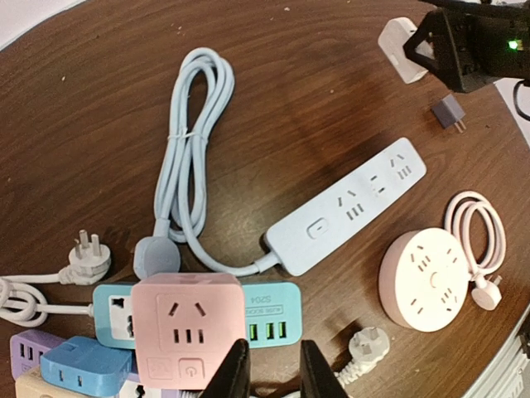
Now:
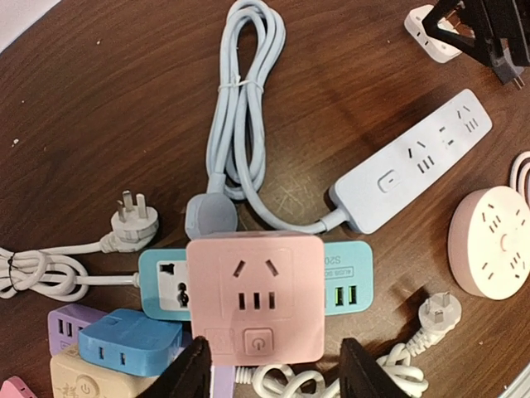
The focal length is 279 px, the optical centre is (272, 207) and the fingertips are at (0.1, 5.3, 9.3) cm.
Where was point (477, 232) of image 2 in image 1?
[405, 272]
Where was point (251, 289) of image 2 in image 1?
[184, 326]
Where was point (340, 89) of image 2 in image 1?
[280, 139]
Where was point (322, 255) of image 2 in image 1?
[243, 301]
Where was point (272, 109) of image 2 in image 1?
[215, 159]
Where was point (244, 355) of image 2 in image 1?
[180, 380]
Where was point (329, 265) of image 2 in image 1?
[260, 304]
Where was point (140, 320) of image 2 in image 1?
[94, 347]
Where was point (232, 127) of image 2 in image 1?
[177, 176]
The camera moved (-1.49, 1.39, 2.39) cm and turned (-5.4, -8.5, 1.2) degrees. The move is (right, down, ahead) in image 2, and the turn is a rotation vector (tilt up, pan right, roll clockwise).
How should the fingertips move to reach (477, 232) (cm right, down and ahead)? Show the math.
Match in image 1: (405, 272)
Lens distortion: too large to triangulate
Estimated depth ~ 18.3 cm
Right of the camera ~ 16.5 cm
Down from the camera ~ 2.0 cm
Offset = (right, down, depth) - fingertips = (16.5, 2.0, 18.3) - (0.1, 5.3, 9.3) = (16.4, -3.3, 9.0) cm
Would the fingertips close on that exact spot? no
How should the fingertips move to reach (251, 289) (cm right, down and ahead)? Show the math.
Match in image 1: (184, 326)
Lens distortion: too large to triangulate
Estimated depth ~ 11.4 cm
Right of the camera ~ -0.9 cm
Down from the camera ~ 3.5 cm
Offset = (right, down, depth) - fingertips = (-0.9, 3.5, 11.4) - (0.1, 5.3, 9.3) = (-1.0, -1.8, 2.1) cm
Would the fingertips close on that exact spot? no
